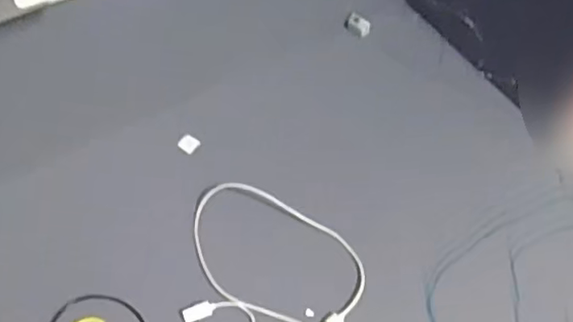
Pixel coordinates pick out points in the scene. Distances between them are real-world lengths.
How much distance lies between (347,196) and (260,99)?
0.504ft

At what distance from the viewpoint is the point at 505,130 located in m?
0.72

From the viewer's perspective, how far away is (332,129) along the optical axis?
0.74 m

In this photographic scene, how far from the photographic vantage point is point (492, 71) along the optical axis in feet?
2.41

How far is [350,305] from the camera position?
1.893 feet

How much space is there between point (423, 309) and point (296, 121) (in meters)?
0.27

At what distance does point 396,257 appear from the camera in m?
0.61

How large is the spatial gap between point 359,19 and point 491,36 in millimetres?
154

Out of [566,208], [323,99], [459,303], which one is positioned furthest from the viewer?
[323,99]

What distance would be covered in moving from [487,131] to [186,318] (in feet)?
1.33

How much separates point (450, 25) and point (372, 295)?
0.36m

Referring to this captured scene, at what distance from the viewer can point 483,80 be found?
74.3cm

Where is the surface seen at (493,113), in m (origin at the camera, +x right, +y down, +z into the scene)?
(0.238, -0.053, 0.724)

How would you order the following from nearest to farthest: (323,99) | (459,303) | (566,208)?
(459,303)
(566,208)
(323,99)

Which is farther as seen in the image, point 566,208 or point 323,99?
point 323,99

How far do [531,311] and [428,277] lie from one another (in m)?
0.10

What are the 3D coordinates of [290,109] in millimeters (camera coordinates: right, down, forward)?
(4, -60, 733)

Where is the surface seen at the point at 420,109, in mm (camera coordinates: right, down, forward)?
(159, -61, 746)

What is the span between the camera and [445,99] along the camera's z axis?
2.440 ft

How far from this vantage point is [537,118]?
695 millimetres

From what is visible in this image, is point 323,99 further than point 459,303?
Yes

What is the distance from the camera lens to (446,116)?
739 mm
